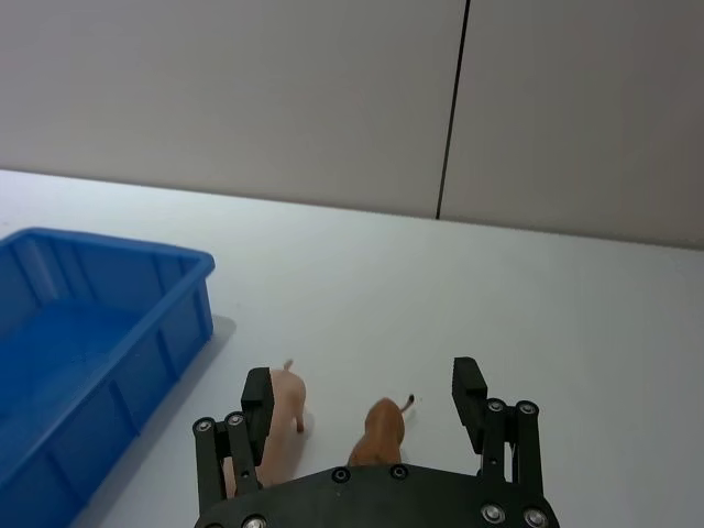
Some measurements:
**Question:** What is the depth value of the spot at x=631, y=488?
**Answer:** approx. 0.262 meters

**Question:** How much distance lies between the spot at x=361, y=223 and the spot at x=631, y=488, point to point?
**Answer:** approx. 0.358 meters

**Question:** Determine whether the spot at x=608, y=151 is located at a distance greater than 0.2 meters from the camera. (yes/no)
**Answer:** yes

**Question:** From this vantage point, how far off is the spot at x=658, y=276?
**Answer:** approx. 0.442 meters

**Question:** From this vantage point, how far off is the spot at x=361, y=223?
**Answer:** approx. 0.523 meters

